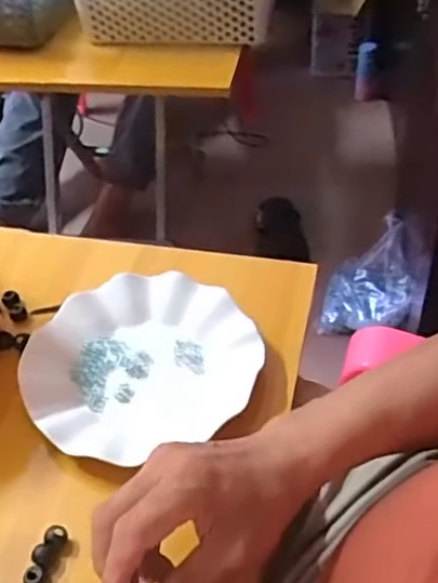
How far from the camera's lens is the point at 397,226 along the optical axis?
112.8 cm

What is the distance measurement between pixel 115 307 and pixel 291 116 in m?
1.273

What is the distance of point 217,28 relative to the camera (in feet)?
3.104

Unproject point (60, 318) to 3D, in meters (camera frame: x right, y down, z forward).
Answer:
(-0.136, 0.023, 0.566)

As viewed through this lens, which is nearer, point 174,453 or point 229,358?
point 174,453

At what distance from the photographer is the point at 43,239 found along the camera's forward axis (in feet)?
2.236

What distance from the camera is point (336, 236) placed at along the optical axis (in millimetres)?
1440

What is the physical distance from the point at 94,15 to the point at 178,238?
80.6 centimetres

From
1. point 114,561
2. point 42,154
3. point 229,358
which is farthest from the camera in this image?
point 42,154

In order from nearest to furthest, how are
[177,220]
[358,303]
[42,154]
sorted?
[358,303]
[42,154]
[177,220]

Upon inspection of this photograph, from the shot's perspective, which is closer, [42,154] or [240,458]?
[240,458]

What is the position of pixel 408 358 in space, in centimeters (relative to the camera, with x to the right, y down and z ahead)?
(12.9, 4.6, 44.7)

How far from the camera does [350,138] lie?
1687mm

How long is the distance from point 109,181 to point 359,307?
598 millimetres

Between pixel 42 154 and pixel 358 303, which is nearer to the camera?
pixel 358 303

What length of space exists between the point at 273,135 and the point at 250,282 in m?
1.154

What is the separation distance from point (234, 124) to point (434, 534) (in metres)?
1.513

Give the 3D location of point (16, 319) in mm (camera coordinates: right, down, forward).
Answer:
(-182, 25, 597)

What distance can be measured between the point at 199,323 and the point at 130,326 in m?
0.061

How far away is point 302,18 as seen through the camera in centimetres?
175.3

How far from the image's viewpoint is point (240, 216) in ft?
5.542

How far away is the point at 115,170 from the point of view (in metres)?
1.399

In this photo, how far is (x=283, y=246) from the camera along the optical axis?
1.440 metres
